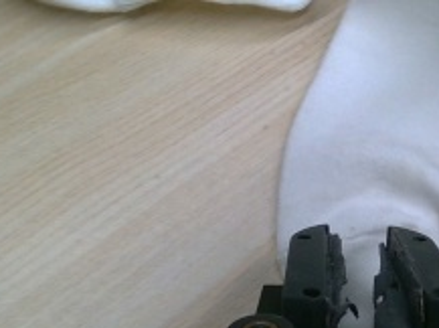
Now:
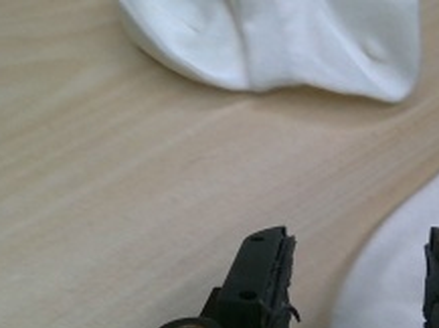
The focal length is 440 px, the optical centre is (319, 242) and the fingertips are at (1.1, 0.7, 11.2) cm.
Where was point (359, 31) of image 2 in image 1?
out of view
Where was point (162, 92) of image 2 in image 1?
[10, 21]
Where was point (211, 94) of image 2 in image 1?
[72, 19]
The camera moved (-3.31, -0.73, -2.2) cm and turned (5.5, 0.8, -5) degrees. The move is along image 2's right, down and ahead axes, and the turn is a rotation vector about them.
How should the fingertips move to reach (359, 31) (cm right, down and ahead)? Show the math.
In image 1: out of view, so can't triangulate
Estimated depth: about 17.1 cm
Right of the camera = (x - centre x) * depth / focal length = (359 - 319) * 17.1 / 440 = 1.6 cm
Down from the camera = (y - centre y) * depth / focal length = (31 - 242) * 17.1 / 440 = -8.2 cm
From the fingertips = (right, down, depth) - fingertips = (1.6, -8.2, 17.1) - (1.1, 0.7, 11.2) = (0.5, -8.9, 5.9) cm
Is that point where the fingertips would close? no
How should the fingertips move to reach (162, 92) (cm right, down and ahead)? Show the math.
In image 1: (10, 21)
Lens distortion: small
With the camera's turn undone = (10, 21) rotated by (-5.5, -0.8, 5) degrees = (33, 45)
Parallax in x = 33 - 162 = -129 px
Pixels from centre = 33 - 319 = -286 px
Depth = (focal length * move right - pixels from centre * move ahead) / parallax = (440 * (-3.31) - (-286) * (-2.2)) / (-129) = (-1456.4 - 629.2) / (-129) = -2085.6 / (-129) = 16.2 cm
Right of the camera = (x - centre x) * depth / focal length = (162 - 319) * 16.2 / 440 = -5.8 cm
Down from the camera = (y - centre y) * depth / focal length = (92 - 242) * 16.2 / 440 = -5.5 cm
From the fingertips = (right, down, depth) - fingertips = (-5.8, -5.5, 16.2) - (1.1, 0.7, 11.2) = (-6.9, -6.2, 5.0) cm
Is that point where the fingertips would close? no
